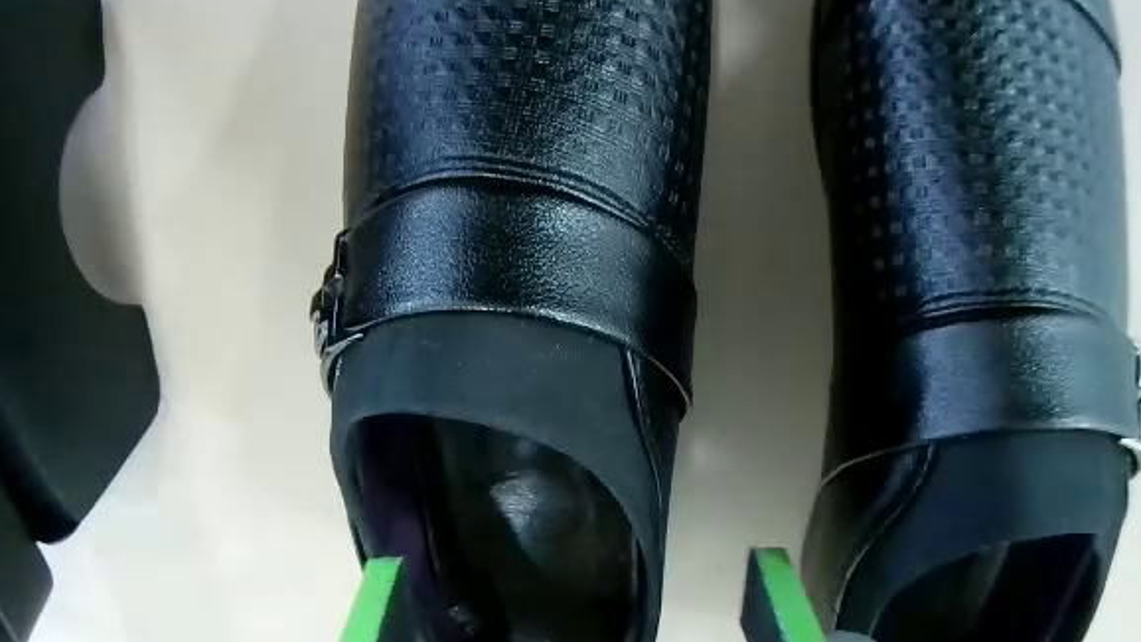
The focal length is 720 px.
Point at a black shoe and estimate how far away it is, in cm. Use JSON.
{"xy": [504, 305], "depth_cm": 12.0}
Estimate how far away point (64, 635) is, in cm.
32.4
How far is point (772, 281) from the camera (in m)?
0.193
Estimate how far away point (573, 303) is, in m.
0.123
